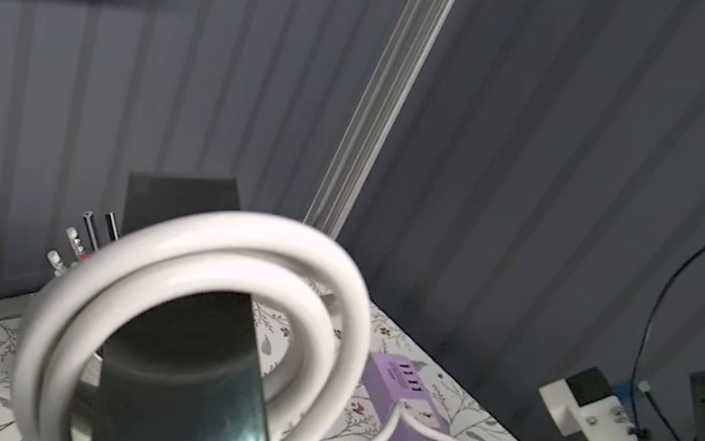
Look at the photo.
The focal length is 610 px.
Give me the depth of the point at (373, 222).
About 86.7 cm
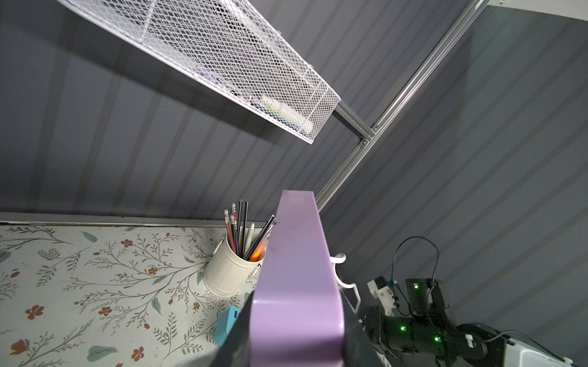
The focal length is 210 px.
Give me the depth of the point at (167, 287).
About 39.9 cm
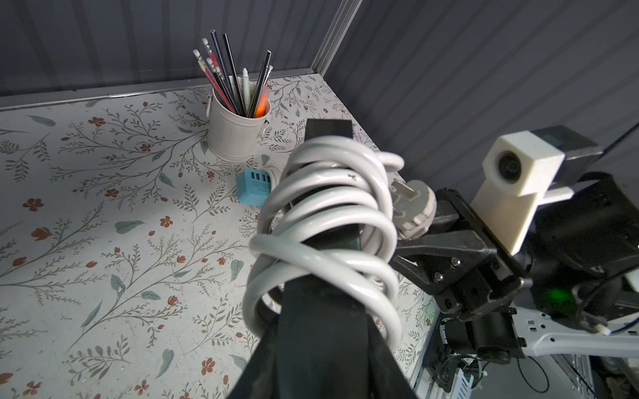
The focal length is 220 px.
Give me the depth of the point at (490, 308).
About 17.8 cm
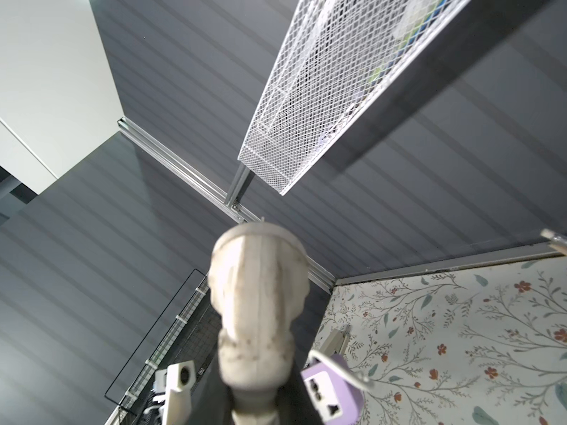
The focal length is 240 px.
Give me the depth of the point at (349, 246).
About 70.2 cm
